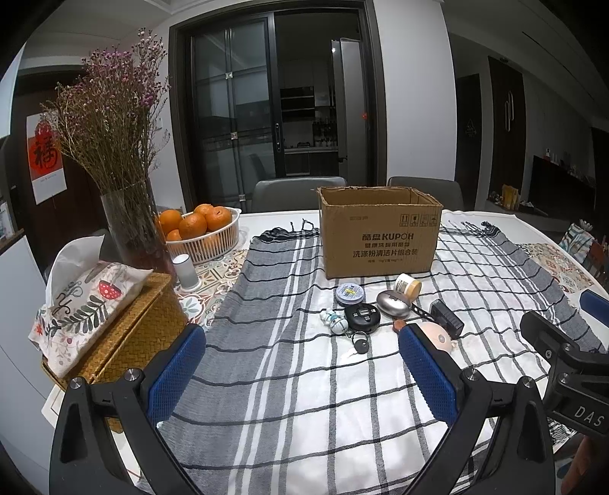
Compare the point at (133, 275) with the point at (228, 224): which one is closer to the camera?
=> point at (133, 275)
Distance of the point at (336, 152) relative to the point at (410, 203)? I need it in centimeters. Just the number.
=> 306.9
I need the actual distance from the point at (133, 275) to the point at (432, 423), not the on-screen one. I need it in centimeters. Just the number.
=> 44.7
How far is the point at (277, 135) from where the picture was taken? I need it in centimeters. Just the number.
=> 151.6
